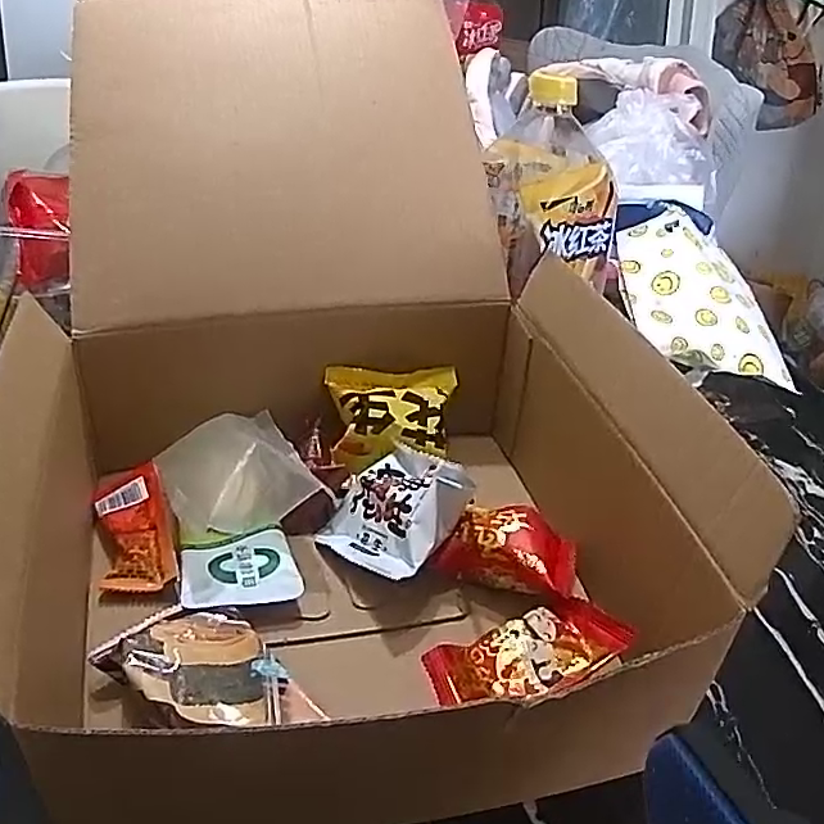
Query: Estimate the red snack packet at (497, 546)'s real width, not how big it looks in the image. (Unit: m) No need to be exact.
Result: Approximately 0.04 metres.
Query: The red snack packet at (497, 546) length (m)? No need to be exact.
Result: Approximately 0.06 metres.
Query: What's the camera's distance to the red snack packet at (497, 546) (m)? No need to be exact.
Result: Approximately 0.34 metres.
